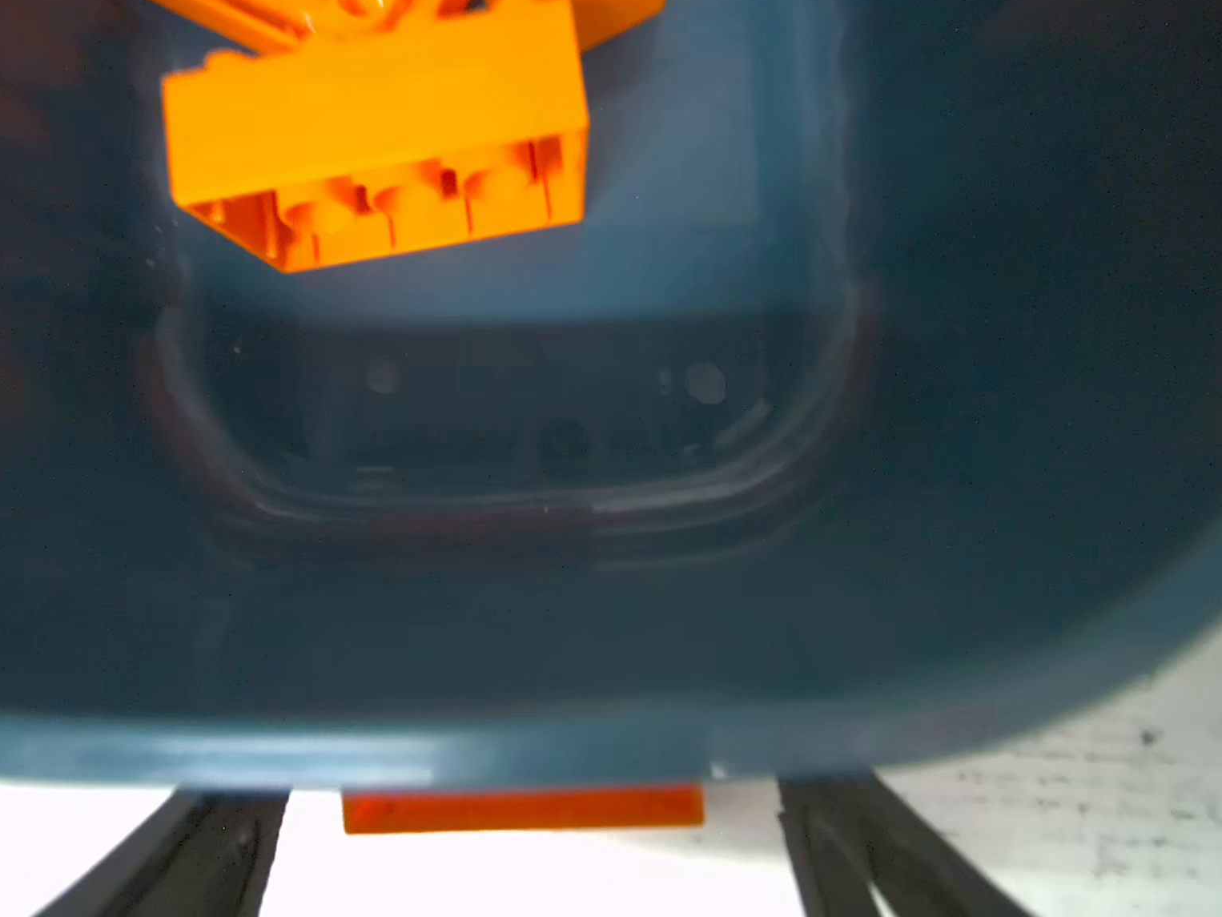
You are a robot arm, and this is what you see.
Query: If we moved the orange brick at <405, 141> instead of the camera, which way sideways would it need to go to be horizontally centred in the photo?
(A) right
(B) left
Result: (A)
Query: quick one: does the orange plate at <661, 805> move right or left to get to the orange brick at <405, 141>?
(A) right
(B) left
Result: (B)
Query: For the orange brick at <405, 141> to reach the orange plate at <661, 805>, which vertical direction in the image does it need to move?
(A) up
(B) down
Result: (B)
